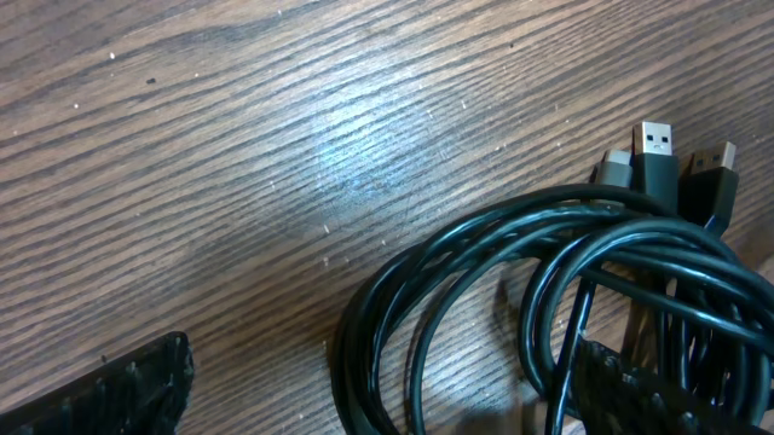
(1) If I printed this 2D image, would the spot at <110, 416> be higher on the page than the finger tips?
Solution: No.
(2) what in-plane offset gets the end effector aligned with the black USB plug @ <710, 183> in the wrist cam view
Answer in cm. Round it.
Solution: Needs 11 centimetres right and 2 centimetres up to point at the black USB plug @ <710, 183>.
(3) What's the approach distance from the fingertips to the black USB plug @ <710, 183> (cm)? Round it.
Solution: That'd be 6 centimetres.
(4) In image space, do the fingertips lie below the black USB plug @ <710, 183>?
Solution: Yes.
